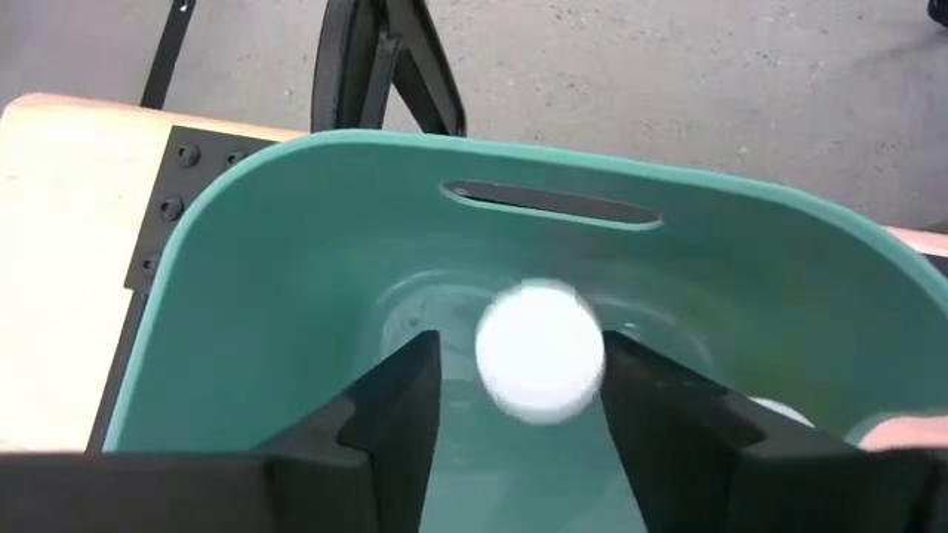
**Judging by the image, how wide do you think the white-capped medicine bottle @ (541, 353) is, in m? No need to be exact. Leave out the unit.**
0.03

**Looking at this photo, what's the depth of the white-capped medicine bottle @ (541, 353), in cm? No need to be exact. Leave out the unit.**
10

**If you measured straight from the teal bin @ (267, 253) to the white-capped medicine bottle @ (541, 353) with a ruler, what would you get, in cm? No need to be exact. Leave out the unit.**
7

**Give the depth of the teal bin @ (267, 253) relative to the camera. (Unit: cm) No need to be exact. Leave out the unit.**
11

